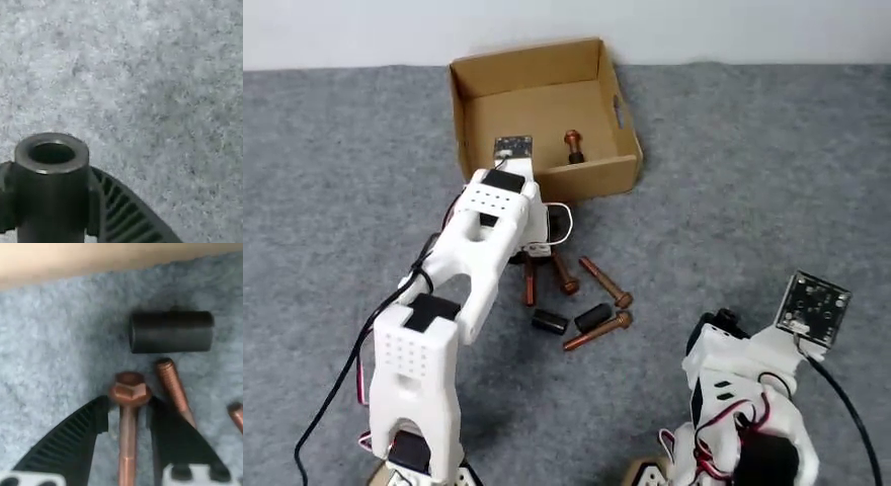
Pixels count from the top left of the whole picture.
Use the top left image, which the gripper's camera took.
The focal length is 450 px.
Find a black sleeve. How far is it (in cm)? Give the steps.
Pixel: (49, 237)
Endpoints: (14, 207), (88, 207)
Size in the image = 88 - 14 = 74 px
Real size ~ 2.0 cm
Depth = focal length * real size / size in the image = 450 * 2.0 / 74 = 12.2 cm
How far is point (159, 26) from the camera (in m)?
0.256
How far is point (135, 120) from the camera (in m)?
0.240
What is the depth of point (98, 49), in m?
0.257
